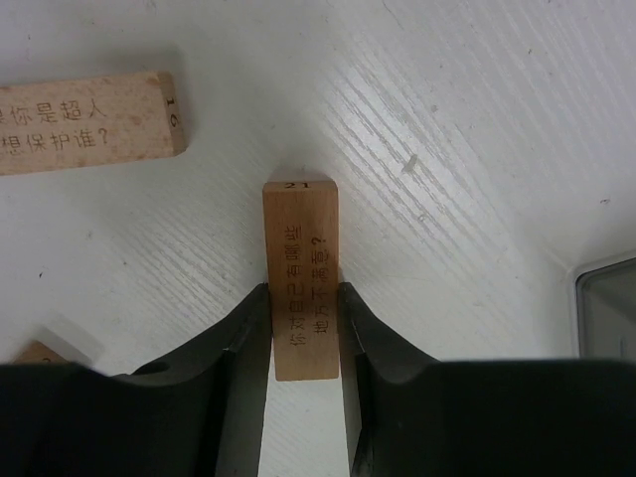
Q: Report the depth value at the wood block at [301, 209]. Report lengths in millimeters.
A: 127 mm
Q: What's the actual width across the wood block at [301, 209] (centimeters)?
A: 2.3 cm
